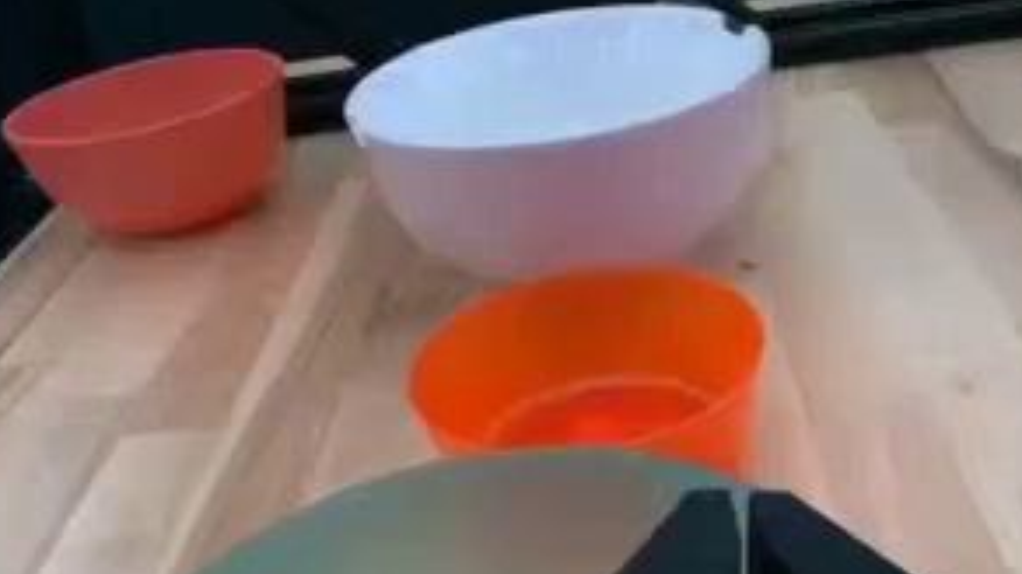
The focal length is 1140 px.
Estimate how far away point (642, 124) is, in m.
0.419
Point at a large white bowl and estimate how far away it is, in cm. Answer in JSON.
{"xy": [547, 169], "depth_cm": 42.0}
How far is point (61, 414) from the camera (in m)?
0.470
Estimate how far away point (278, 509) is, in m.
0.395
